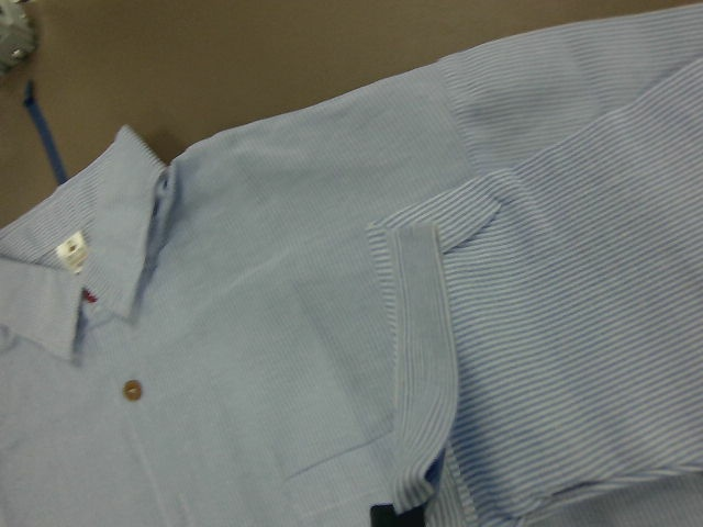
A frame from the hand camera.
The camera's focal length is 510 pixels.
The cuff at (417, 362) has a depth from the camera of 175 millimeters.
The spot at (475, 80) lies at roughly 267 millimeters from the camera.
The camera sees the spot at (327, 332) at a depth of 281 millimeters.
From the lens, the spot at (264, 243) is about 300 millimeters away.
